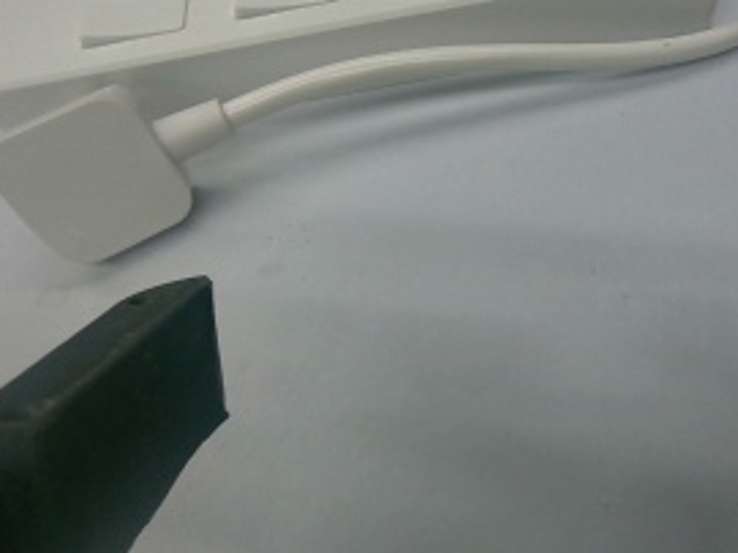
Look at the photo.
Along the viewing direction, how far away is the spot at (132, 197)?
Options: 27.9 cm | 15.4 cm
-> 15.4 cm
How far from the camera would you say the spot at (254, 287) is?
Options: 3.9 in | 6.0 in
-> 6.0 in
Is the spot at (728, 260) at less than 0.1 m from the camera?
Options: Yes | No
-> No
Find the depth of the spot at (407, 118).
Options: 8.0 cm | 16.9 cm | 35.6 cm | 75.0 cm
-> 16.9 cm
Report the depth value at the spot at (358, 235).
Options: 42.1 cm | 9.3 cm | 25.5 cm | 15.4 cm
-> 15.4 cm
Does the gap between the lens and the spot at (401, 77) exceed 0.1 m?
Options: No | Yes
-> Yes
